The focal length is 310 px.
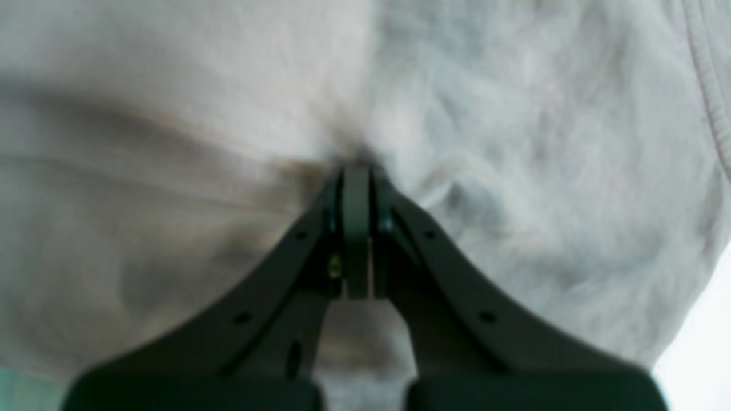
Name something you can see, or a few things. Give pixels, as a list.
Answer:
- shirt [172,113]

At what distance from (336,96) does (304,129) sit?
0.056ft

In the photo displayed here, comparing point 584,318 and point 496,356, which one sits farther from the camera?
point 584,318

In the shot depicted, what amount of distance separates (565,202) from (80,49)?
7.61 inches

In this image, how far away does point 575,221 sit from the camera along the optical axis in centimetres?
12.7

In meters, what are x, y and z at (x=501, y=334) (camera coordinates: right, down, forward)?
(0.023, 0.022, 0.054)

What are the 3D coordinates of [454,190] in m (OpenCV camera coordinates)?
(0.034, -0.006, 0.120)

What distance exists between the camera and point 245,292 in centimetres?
6.5

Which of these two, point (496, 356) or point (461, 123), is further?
point (461, 123)

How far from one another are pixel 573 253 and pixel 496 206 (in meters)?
0.039

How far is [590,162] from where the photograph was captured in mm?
128

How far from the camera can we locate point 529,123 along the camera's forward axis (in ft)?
0.410

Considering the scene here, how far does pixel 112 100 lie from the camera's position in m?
0.108

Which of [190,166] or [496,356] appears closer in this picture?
[496,356]

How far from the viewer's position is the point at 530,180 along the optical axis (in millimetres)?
125

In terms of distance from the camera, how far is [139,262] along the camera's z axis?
11.3 centimetres

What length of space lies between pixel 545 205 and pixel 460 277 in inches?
3.08

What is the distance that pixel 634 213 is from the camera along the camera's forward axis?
0.425 ft
